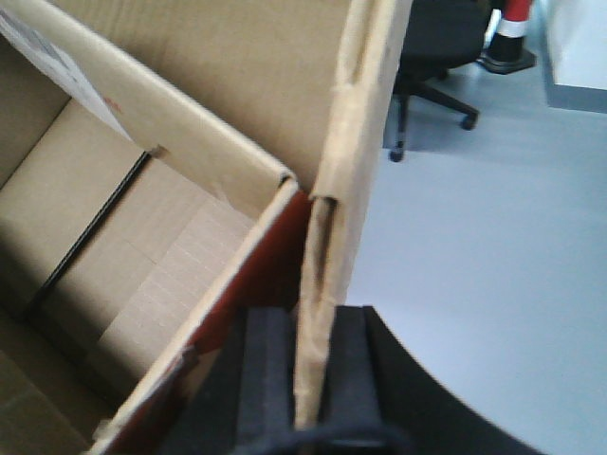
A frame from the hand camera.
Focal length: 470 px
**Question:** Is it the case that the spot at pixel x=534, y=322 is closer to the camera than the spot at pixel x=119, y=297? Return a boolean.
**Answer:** False

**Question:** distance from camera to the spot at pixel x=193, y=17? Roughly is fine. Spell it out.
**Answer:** Three hundred four millimetres

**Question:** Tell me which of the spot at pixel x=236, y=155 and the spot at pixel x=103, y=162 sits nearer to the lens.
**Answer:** The spot at pixel x=236, y=155

